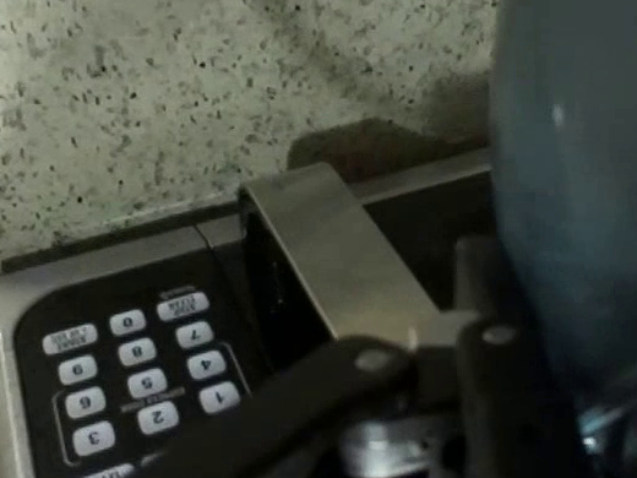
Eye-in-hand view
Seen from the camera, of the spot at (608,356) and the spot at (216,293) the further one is the spot at (216,293).
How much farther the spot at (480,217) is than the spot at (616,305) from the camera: 21.3 cm.
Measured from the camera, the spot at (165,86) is 33.5 cm away.
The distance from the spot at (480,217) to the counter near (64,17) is 16.4 cm.
